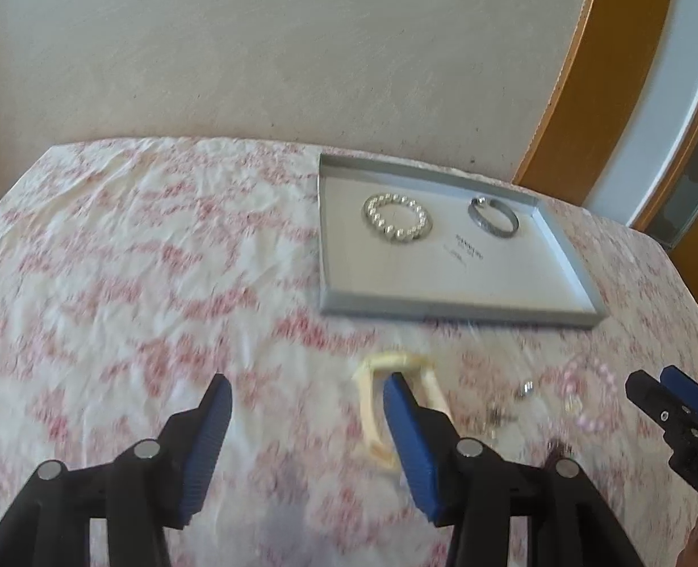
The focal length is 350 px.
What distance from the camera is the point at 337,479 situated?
17.7cm

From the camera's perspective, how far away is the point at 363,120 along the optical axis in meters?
0.421

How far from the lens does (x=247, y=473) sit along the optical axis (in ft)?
0.551

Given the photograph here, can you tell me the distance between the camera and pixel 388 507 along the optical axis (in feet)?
0.561

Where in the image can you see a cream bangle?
(368, 408)

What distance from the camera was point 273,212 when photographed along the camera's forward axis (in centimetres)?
31.5

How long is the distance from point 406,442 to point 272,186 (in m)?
0.305

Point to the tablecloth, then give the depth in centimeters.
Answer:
(83, 278), 22.2 centimeters

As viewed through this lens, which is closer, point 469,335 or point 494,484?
point 494,484

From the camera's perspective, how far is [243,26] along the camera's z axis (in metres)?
0.307

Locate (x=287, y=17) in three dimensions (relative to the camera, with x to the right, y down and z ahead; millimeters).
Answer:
(-58, -301, 306)

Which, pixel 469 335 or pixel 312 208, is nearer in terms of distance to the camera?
pixel 469 335

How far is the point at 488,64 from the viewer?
1.181ft

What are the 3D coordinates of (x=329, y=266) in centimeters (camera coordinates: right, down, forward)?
(-1.6, -1.4, 28.3)

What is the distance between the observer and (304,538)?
0.150 m

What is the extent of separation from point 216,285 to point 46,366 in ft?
0.477

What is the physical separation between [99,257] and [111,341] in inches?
3.53

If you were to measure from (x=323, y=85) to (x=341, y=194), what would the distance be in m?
0.156

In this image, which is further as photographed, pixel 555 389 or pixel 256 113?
pixel 256 113
